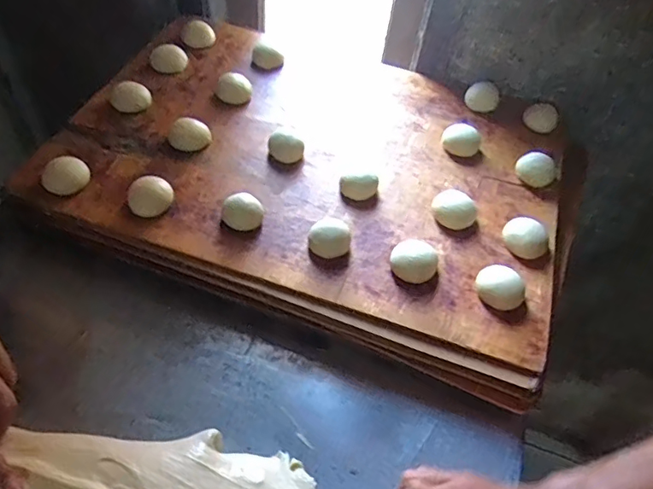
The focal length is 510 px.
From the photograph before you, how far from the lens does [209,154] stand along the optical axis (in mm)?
623

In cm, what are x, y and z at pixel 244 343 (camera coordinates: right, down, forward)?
(-8.4, 10.1, 51.7)

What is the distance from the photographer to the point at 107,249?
0.554 metres

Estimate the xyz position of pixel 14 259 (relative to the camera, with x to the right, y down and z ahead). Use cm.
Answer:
(-35.5, 1.8, 57.4)

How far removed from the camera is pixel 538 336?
0.500m

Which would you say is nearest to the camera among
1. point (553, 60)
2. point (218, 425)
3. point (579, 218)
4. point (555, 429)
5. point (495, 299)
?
point (218, 425)

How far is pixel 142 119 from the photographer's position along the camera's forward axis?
0.646 meters

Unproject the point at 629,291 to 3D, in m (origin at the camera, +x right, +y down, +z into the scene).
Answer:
(0.560, 0.087, 0.949)

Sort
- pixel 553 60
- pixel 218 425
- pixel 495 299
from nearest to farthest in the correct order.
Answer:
pixel 218 425
pixel 495 299
pixel 553 60

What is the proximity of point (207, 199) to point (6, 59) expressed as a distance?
0.822 m

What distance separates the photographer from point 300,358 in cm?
51.2

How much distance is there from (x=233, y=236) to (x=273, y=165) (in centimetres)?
12.2

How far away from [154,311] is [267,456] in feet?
0.617

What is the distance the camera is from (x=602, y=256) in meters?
0.920

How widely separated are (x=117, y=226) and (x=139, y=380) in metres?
0.167

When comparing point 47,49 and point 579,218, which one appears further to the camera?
point 47,49

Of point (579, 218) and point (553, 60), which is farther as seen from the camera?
point (579, 218)

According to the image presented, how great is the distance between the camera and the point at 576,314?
3.362 ft

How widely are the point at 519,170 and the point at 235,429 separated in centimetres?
44.7

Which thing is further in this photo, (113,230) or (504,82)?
(504,82)

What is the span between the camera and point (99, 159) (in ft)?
1.968

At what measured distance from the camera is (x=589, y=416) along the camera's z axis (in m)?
1.242

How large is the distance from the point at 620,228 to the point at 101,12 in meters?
1.009
